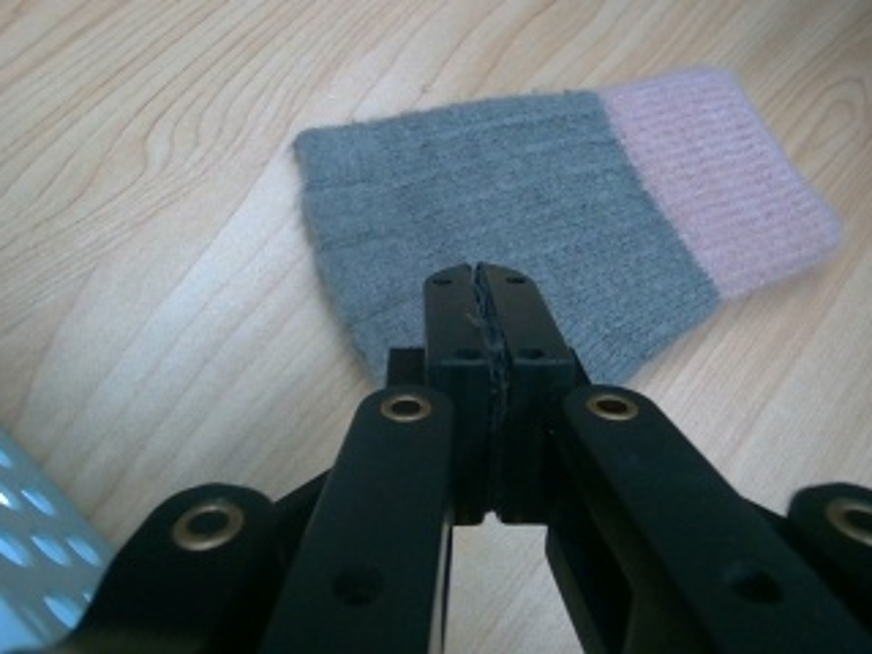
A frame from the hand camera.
A horizontal scan of the image sees the pink ribbed cuff before the knitted sock at pixel [622, 189]. At which edge, right or left, does the scan finish?
[A] right
[B] left
B
Is the claim 'the pink ribbed cuff is not on the right side of the photo' correct?
[A] no
[B] yes
A
In a 1x2 grid whose cells are indexed by increasing x, which cell contains the knitted sock at pixel [622, 189], column 0 or column 1?
[A] column 1
[B] column 0
A
